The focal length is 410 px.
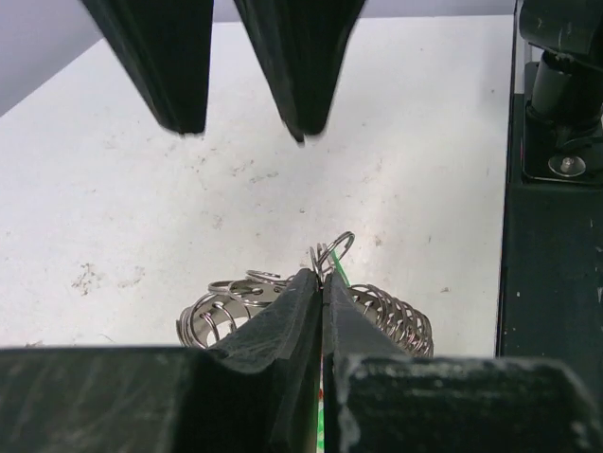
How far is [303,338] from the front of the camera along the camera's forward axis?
0.090 meters

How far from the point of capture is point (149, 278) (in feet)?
1.215

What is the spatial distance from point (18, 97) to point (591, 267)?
0.826 metres

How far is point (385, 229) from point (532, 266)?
0.119m

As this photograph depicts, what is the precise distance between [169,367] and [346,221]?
13.28 inches

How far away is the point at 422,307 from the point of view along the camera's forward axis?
0.295 m

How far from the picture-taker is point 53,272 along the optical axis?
400 mm

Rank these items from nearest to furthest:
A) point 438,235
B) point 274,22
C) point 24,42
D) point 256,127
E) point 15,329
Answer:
point 274,22, point 438,235, point 15,329, point 256,127, point 24,42

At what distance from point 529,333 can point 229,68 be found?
20.60 inches

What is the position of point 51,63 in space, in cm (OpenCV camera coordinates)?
(-42.9, -28.0, 74.2)

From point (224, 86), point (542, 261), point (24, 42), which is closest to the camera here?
point (542, 261)

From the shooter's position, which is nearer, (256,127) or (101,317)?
(101,317)

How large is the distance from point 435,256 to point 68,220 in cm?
37.4

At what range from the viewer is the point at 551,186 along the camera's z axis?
0.341m

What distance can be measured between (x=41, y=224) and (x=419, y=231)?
391 millimetres

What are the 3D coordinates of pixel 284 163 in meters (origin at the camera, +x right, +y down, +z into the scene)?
(-0.017, -0.066, 0.437)

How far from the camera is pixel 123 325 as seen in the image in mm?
343

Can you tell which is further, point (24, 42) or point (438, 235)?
point (24, 42)

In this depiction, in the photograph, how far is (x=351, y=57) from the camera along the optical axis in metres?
0.559

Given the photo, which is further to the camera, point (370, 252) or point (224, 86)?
point (224, 86)

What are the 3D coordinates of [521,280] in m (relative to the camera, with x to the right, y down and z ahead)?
(0.164, 0.040, 0.291)

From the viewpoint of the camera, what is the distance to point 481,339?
0.885 ft

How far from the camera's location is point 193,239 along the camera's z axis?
39.1 centimetres
